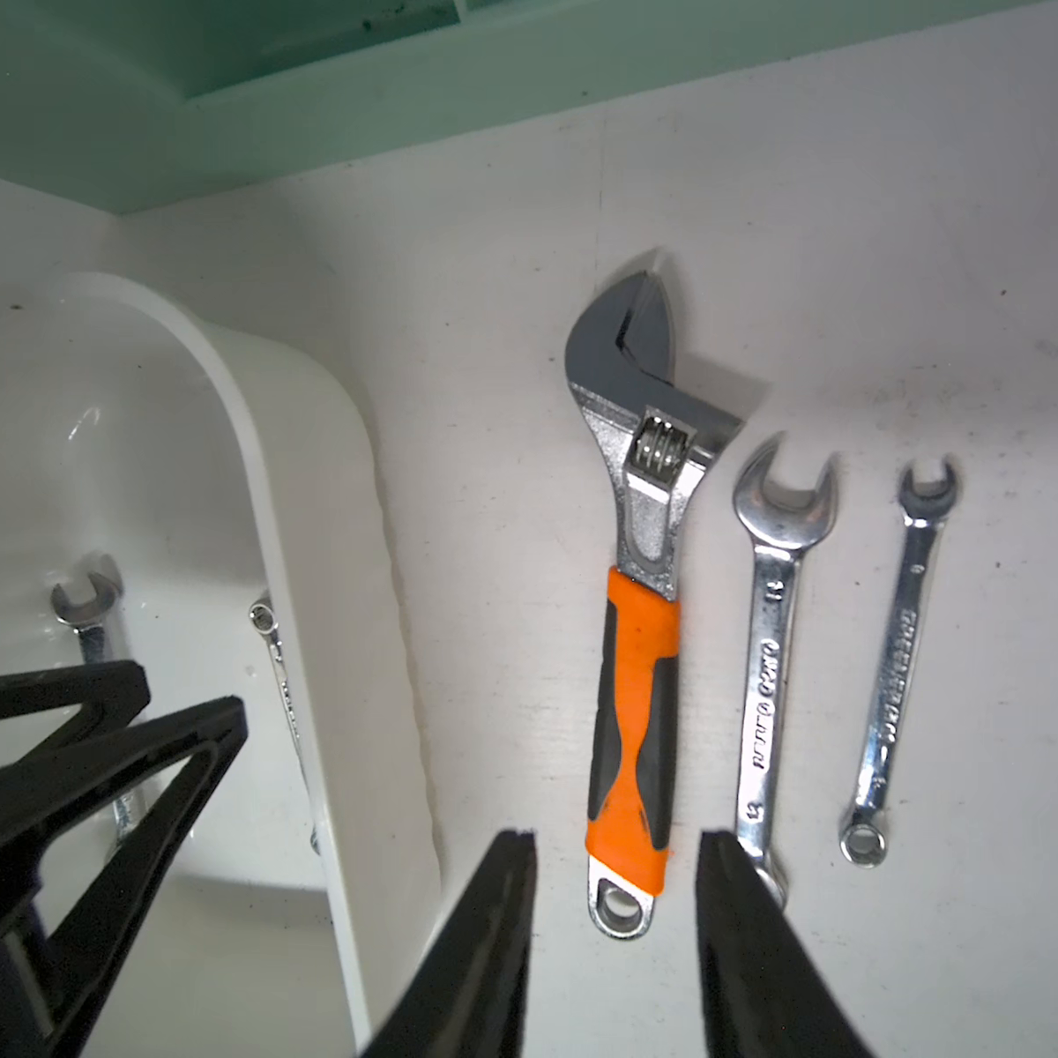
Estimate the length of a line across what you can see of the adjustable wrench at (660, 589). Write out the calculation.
Real span ≈ 15.5 cm
Edge pixels: (648, 272), (670, 812)
Span in pixels = sqrt((670 - 648)^2 + (812 - 272)^2) = 540 px
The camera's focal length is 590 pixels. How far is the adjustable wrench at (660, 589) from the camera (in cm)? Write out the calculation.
Distance = focal length * real span / span in pixels = 590 * 15.5 / 540 = 16.9 cm
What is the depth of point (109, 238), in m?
0.212
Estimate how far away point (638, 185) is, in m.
0.172
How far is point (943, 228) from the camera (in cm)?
15.8
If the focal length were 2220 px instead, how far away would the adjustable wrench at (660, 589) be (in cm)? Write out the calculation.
Distance = focal length * real span / span in pixels = 2220 * 15.5 / 540 = 63.7 cm
